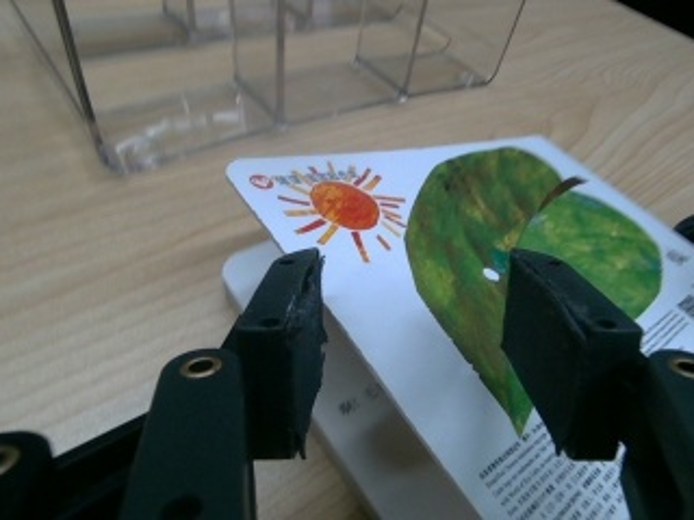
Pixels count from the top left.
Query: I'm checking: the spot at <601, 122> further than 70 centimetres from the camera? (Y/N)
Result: N
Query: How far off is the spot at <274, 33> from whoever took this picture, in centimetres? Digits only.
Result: 20.0
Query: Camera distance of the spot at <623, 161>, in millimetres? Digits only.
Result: 268
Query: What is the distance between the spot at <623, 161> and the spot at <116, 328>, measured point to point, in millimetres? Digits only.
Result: 275
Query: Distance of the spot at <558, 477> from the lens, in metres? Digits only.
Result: 0.087
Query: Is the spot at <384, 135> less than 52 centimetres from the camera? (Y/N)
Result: Y
